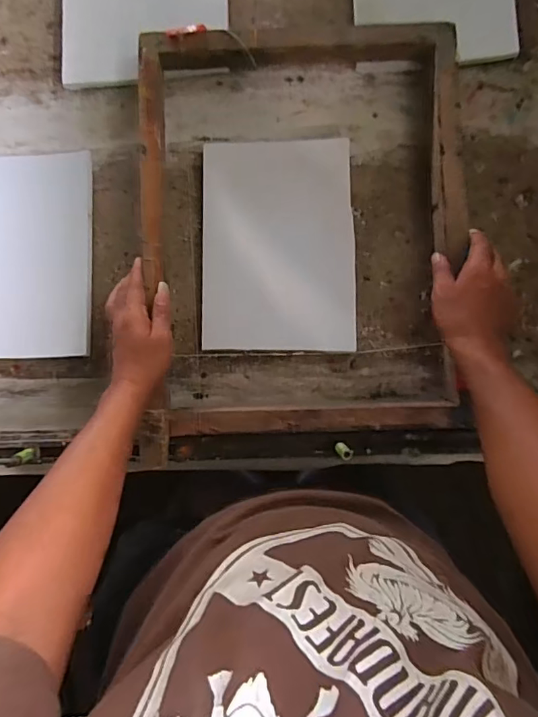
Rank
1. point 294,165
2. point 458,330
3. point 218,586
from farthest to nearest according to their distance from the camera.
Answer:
point 294,165 > point 458,330 > point 218,586

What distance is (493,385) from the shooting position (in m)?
0.489

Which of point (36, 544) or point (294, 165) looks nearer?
point (36, 544)

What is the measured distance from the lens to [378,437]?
0.596 meters

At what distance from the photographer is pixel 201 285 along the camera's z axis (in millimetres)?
609

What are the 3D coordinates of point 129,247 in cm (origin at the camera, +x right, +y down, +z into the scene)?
(-18.4, -14.7, 60.8)

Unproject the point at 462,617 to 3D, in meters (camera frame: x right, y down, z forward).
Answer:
(0.130, 0.173, 0.360)

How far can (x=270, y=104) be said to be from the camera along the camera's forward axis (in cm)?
60.7

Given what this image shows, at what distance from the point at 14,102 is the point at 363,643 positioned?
2.322ft

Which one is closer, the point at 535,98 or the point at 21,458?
the point at 21,458

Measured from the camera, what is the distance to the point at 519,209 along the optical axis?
62.3 cm

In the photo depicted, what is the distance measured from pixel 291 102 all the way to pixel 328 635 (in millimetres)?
586

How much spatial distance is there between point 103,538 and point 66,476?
0.062m

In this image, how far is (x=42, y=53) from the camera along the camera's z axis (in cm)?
58.6

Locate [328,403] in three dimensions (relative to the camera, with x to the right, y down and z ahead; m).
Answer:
(0.075, 0.055, 0.636)

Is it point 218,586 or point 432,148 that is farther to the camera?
point 432,148

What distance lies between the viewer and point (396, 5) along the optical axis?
1.915 ft

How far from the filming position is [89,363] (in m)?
0.622

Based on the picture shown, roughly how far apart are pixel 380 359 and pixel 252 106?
37.0 cm

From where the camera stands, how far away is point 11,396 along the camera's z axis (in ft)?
2.010

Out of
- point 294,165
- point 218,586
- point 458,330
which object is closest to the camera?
point 218,586

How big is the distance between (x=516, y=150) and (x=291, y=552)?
0.567 metres

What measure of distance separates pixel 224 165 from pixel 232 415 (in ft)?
1.006
